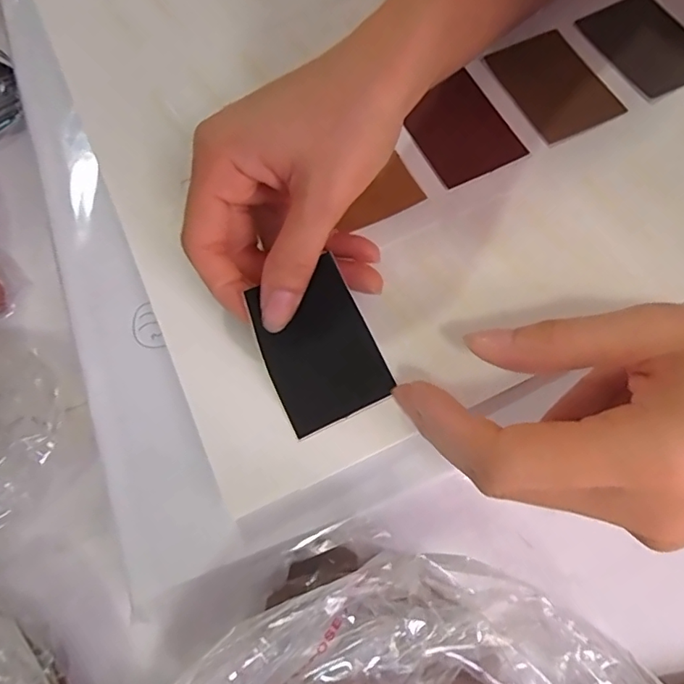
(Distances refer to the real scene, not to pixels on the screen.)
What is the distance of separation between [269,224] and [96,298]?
9.8 cm

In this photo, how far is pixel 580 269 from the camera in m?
0.25

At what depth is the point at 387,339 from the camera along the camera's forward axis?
0.783 ft

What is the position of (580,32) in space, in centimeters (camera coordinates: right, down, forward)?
(13.6, -17.6, 29.8)

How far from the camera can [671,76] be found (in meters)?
0.28

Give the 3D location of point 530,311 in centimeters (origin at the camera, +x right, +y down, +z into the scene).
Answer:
(8.5, -1.4, 23.7)

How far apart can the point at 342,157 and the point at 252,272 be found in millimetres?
66

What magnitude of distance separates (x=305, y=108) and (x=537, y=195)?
0.431ft

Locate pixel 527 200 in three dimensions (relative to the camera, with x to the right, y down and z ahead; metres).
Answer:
(0.094, -0.072, 0.264)

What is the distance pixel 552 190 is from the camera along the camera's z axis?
266 mm

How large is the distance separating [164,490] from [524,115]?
259 mm

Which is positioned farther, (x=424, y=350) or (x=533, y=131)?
(x=533, y=131)

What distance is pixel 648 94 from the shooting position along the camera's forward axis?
28.0cm

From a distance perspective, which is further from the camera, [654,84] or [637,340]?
[654,84]

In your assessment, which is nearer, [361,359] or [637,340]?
[637,340]

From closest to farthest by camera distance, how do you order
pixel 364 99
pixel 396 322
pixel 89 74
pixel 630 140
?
pixel 364 99, pixel 396 322, pixel 630 140, pixel 89 74

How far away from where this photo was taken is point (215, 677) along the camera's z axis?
0.16 m

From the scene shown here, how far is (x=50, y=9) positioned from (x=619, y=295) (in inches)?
14.22

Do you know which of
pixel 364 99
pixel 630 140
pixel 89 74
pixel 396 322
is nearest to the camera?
pixel 364 99

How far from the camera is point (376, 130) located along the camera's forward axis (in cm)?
20.3

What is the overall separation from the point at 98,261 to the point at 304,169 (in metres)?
0.14

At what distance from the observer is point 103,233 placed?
28.3 centimetres

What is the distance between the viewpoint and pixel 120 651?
0.754 feet
